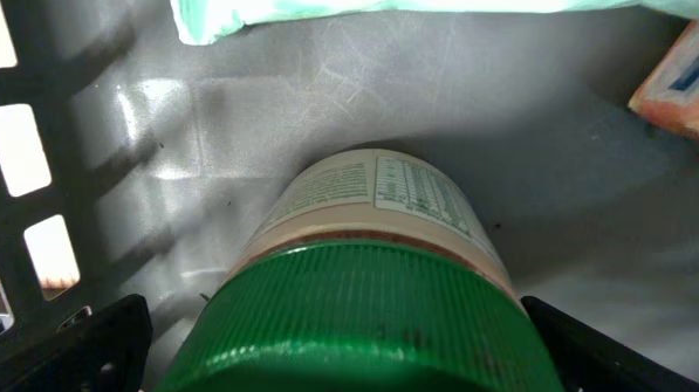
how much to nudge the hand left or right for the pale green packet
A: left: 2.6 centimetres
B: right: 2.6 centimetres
A
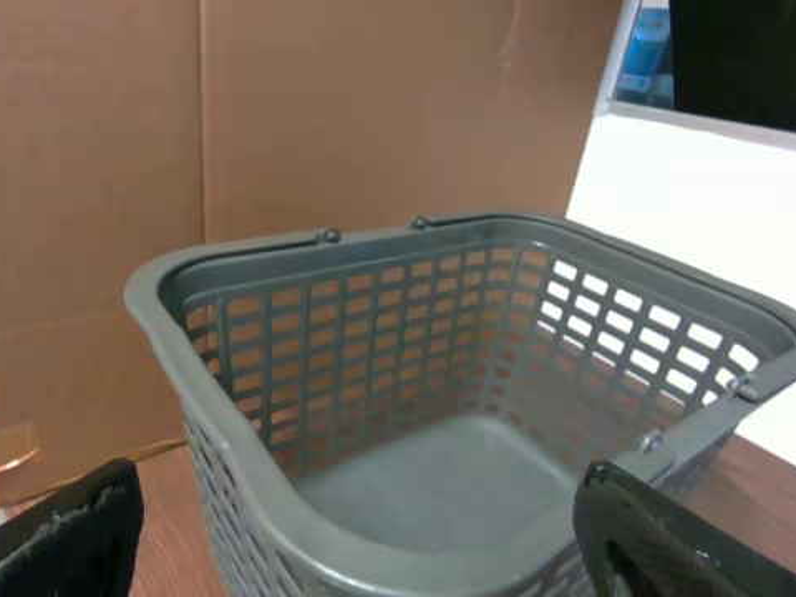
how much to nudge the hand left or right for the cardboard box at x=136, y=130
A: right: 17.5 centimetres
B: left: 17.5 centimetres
B
